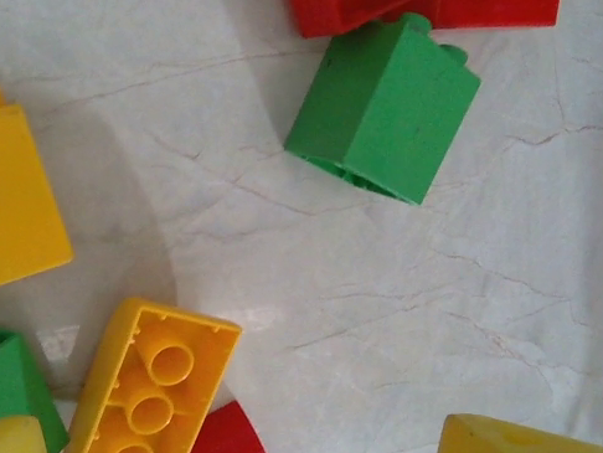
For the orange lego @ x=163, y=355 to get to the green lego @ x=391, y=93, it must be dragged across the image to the right.
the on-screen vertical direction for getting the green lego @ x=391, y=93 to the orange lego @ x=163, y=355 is down
